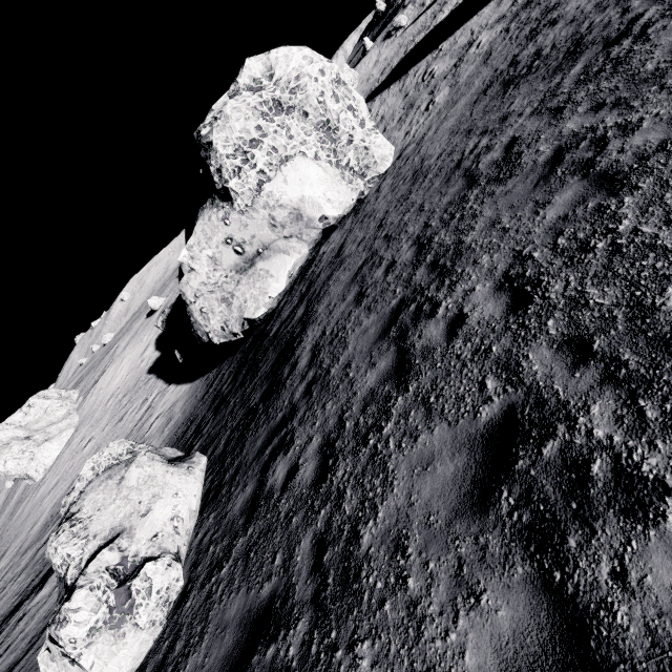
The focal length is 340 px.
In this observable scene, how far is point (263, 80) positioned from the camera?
13.5 meters

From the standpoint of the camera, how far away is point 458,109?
45.2 feet

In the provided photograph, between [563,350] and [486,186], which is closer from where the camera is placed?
[563,350]

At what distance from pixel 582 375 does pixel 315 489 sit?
4.17 metres

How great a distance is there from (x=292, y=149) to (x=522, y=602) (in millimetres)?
15315

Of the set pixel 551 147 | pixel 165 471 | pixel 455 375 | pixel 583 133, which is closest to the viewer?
pixel 455 375

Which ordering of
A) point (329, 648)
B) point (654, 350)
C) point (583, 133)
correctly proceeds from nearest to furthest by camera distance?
1. point (654, 350)
2. point (329, 648)
3. point (583, 133)

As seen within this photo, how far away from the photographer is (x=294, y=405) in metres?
8.37

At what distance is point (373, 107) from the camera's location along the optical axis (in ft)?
89.5

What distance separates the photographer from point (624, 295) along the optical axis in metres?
3.64

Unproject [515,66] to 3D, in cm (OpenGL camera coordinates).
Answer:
(635, 955, -1191)

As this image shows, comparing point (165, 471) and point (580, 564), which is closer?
point (580, 564)

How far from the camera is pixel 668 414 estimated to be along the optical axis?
271cm

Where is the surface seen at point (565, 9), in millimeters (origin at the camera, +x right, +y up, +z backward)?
(7964, 11318, -11664)

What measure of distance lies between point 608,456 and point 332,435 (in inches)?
166

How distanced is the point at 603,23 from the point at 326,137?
30.3ft

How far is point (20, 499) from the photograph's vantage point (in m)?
42.4

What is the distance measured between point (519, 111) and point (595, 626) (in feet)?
36.4

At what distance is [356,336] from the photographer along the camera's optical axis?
8.12 metres

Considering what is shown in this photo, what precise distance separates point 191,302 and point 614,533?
18.1 meters

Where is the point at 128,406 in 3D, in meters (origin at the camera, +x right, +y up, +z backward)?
(-20.95, -7.16, -33.94)

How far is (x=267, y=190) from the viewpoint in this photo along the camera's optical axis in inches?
558
